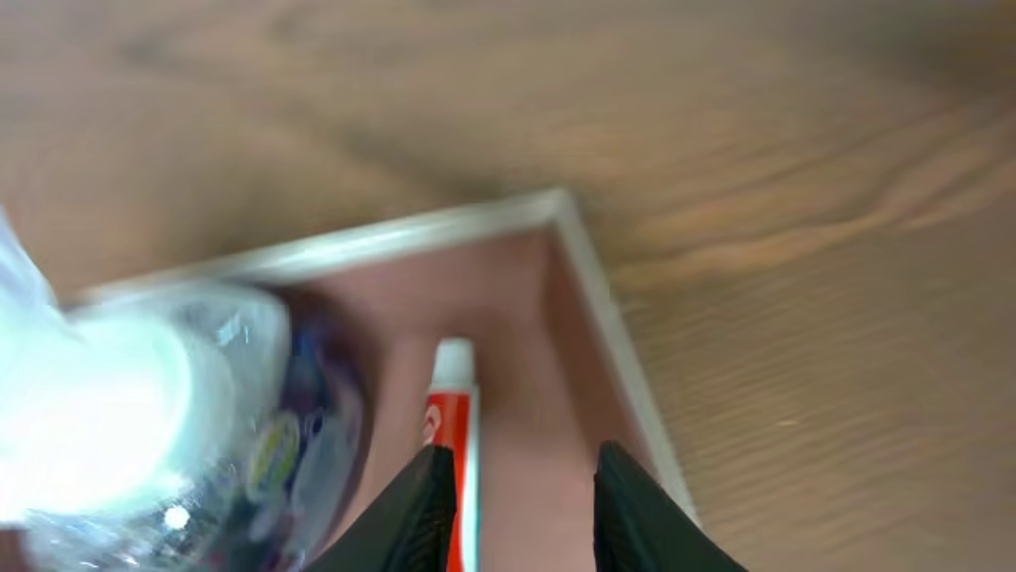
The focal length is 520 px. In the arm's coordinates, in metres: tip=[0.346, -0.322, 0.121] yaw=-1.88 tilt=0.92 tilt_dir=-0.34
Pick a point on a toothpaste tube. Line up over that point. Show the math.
Toothpaste tube: pixel (453, 399)
Going straight down, the gripper lands at: (495, 512)
Error right in the picture: about -0.018 m
Error up in the picture: about 0.039 m
Picture right, in the arm's axes = (cos(yaw), sin(yaw)) = (cos(-1.88), sin(-1.88)) = (-0.304, -0.953)
Picture up, in the arm's axes = (-sin(yaw), cos(yaw)) = (0.953, -0.304)
Move = error right * picture right + error up * picture up = -0.018 * (-0.304, -0.953) + 0.039 * (0.953, -0.304) = (0.043, 0.005) m
Goal = tip + move = (0.346, -0.322) + (0.043, 0.005) = (0.389, -0.317) m
Distance to move = sqrt(0.043^2 + 0.005^2) = 0.043 m
Lined up before the move (within 0.02 m)? 0.043 >= 0.02, so no
